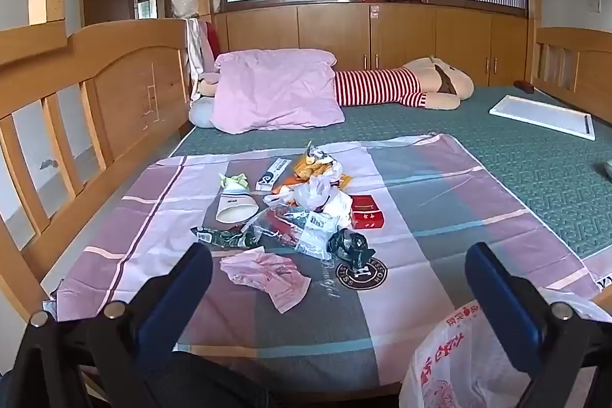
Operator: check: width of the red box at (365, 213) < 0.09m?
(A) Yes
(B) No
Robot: A
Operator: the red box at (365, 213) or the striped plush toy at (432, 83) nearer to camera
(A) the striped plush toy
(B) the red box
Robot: B
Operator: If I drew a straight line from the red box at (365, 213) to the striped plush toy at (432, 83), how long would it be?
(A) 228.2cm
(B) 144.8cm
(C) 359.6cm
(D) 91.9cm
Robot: D
